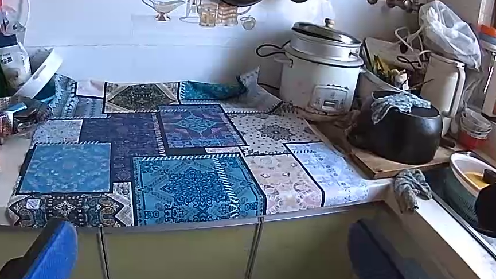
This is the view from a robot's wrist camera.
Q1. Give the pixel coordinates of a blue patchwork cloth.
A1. (166,167)

